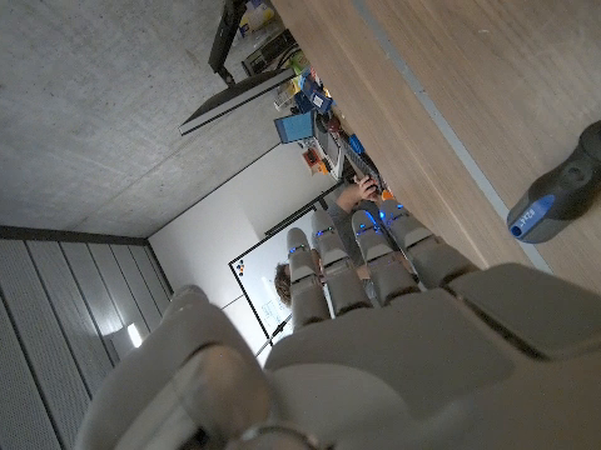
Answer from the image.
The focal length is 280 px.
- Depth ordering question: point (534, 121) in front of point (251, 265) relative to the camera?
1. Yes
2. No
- 1
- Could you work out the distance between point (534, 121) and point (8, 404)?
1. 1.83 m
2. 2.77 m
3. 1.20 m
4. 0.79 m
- 1
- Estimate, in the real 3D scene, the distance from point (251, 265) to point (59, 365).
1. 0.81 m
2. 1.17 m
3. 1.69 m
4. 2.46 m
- 2
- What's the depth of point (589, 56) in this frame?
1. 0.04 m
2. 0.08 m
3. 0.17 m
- 3
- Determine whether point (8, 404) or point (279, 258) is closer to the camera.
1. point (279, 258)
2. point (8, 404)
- 2
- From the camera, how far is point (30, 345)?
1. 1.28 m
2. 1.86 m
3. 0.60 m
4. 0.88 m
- 1
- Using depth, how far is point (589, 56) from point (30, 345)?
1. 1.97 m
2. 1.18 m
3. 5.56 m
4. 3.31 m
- 1
